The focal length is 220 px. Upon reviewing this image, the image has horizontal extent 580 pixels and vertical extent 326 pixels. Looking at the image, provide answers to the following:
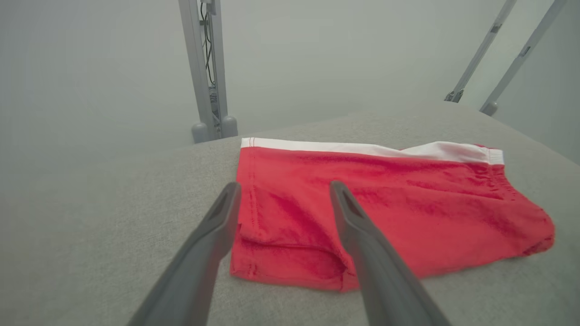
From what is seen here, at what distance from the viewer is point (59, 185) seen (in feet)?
0.762

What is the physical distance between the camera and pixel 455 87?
93.5 cm

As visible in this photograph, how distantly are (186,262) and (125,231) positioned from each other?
0.564ft

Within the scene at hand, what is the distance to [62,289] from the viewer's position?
0.498 ft

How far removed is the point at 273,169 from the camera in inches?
9.38

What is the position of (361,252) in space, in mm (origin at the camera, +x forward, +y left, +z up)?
(72, -23, -26)

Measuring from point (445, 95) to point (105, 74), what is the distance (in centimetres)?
117.1

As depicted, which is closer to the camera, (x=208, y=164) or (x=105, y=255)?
(x=105, y=255)

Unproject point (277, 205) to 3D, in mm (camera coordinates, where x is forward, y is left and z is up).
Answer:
(195, 12, -29)

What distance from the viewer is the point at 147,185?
0.778 feet

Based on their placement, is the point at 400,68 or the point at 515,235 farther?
the point at 400,68

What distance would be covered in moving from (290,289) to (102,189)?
0.220 meters

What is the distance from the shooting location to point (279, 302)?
6.29 inches

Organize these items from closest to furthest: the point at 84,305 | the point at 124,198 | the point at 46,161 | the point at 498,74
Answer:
the point at 84,305, the point at 124,198, the point at 46,161, the point at 498,74

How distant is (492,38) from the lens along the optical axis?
0.786 metres

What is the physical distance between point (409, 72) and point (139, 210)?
2.880ft

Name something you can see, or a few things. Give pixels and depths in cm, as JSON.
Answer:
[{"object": "grey metal post", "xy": [196, 68], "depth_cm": 47.1}, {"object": "hem", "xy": [253, 212], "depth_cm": 19.1}]

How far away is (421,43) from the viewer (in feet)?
2.293
